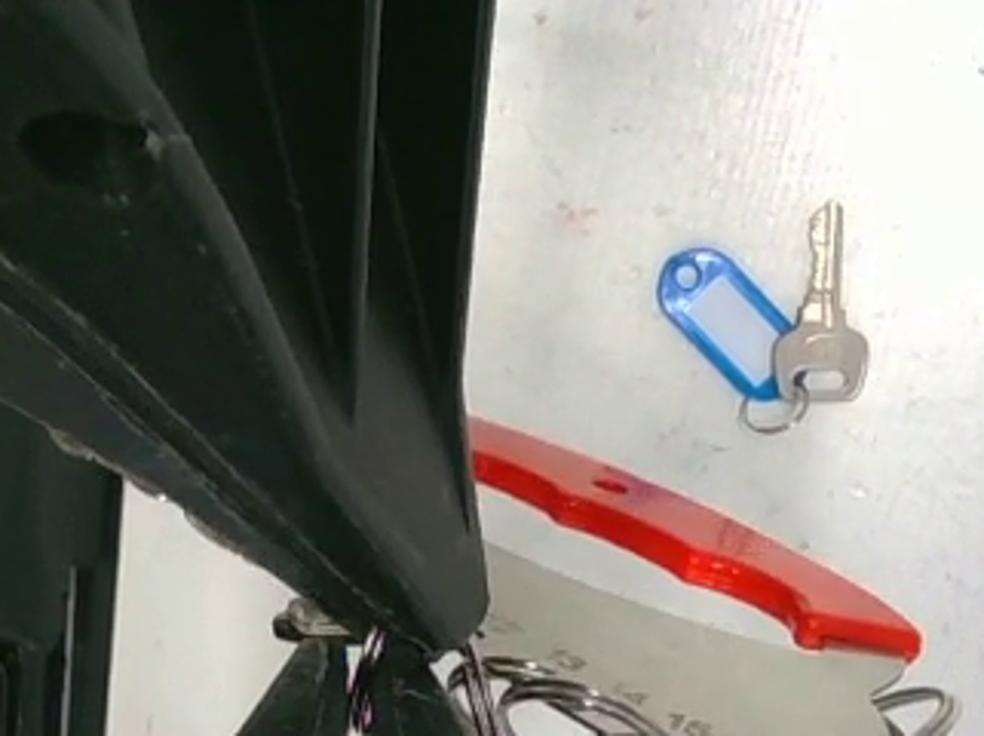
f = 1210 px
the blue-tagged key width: 2.2 cm
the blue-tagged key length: 3.9 cm
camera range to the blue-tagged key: 32.8 cm
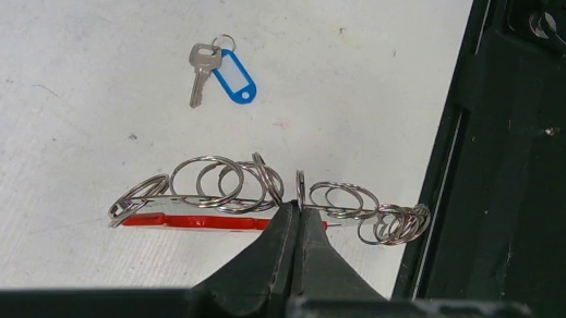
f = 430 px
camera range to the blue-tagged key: 33.4 cm
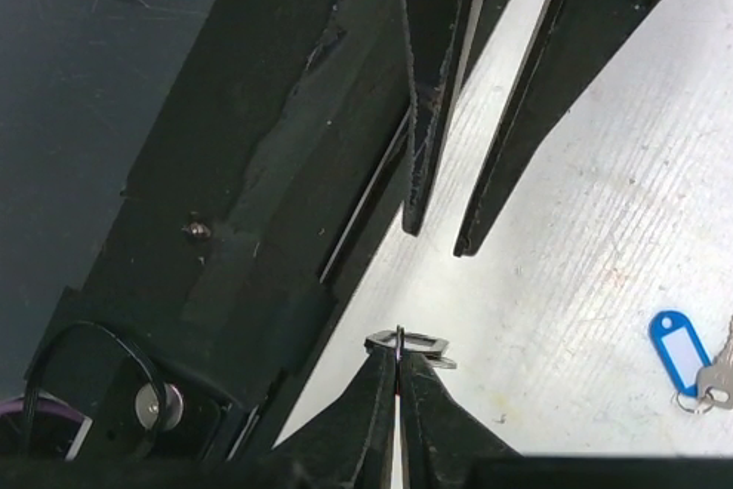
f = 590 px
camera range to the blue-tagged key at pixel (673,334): 31.1 cm
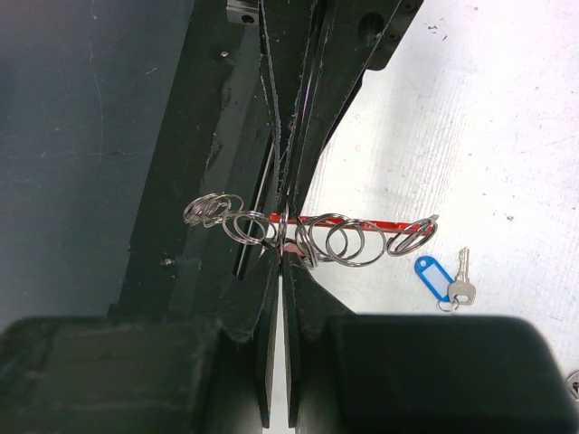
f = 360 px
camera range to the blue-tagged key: 33.7 cm
